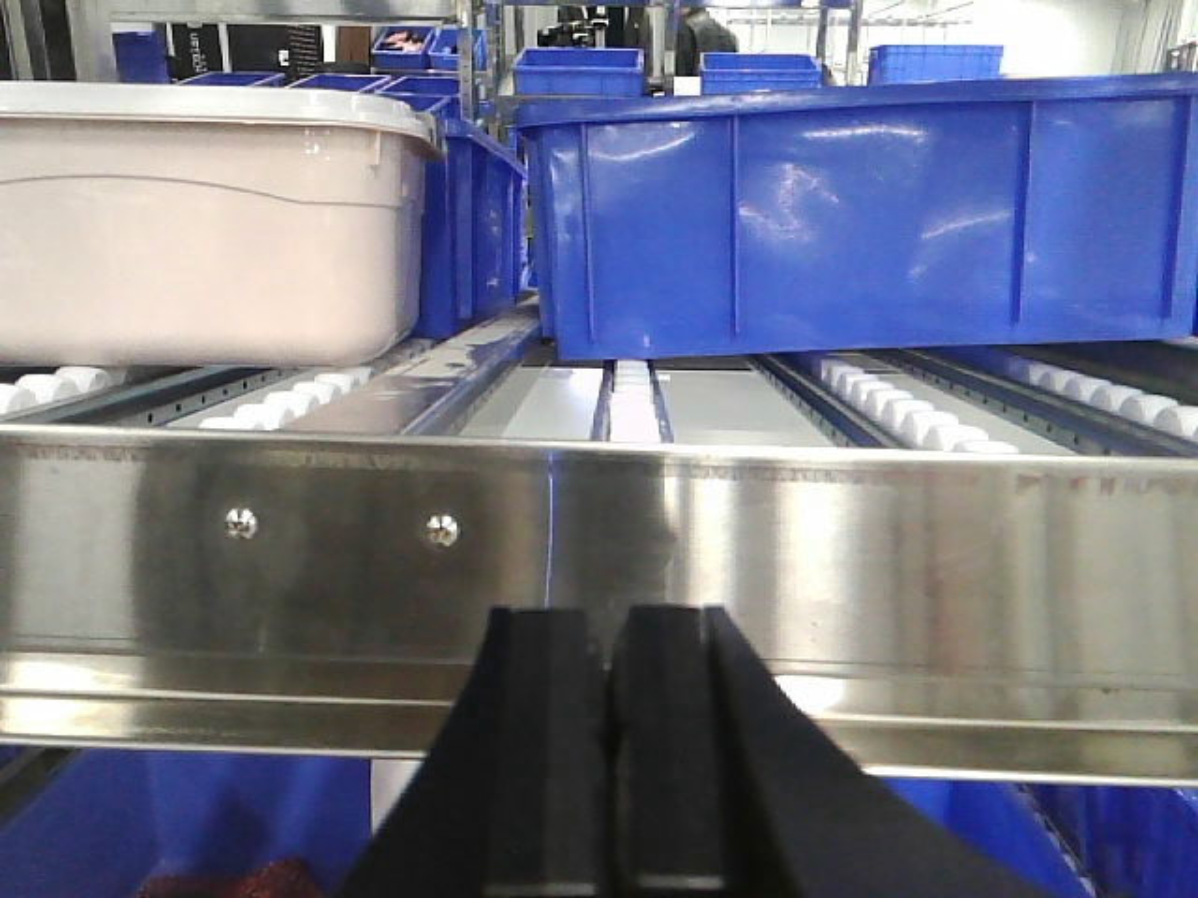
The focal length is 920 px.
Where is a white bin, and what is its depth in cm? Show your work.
Location: (195, 225)
Endpoints: (219, 88), (219, 362)
Apparent size = 362 − 88 = 274 px
Physical size ≈ 14.9 cm
Distance = focal length × physical size ÷ apparent size = 920 × 14.9 ÷ 274 = 50.0 cm
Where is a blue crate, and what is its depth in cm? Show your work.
Location: (861, 217)
Endpoints: (855, 88), (866, 346)
Apparent size = √((866 − 855)² + (346 − 88)²) = 258 px
Physical size ≈ 17.0 cm
Distance = focal length × physical size ÷ apparent size = 920 × 17.0 ÷ 258 = 60.6 cm
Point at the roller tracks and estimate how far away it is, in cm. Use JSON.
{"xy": [279, 401], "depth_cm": 47.5}
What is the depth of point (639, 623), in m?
0.105
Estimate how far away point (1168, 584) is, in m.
0.251
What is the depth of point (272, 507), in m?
0.251
